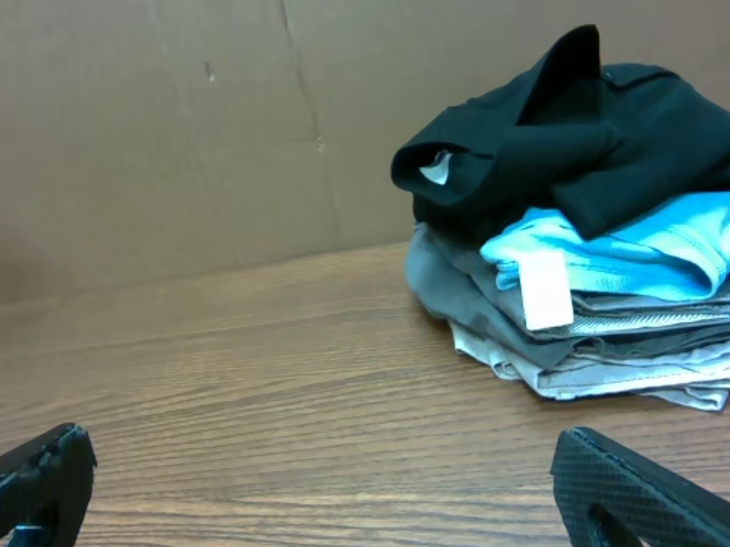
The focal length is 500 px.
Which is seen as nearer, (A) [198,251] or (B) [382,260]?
(B) [382,260]

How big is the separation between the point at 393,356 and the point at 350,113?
0.30 meters

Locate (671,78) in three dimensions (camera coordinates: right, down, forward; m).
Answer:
(0.217, -0.140, 0.368)

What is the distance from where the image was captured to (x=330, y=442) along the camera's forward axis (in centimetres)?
35.1

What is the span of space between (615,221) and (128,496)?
374 mm

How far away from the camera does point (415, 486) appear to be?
307 mm

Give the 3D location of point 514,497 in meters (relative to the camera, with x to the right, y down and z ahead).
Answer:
(0.085, 0.128, 0.289)

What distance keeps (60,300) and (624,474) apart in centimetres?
78.8

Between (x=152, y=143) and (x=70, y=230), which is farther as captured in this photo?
(x=70, y=230)

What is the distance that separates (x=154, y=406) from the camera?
0.42 metres

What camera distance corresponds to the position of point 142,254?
668mm

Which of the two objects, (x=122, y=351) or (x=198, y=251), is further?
(x=198, y=251)

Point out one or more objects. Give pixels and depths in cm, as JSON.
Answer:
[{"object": "clothes", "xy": [631, 145], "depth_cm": 32.6}]

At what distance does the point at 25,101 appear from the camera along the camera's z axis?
565 millimetres

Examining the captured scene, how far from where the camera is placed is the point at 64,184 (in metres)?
0.62

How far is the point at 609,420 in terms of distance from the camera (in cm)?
32.8

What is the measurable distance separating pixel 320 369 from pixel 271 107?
1.045ft

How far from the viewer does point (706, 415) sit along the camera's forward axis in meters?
0.32
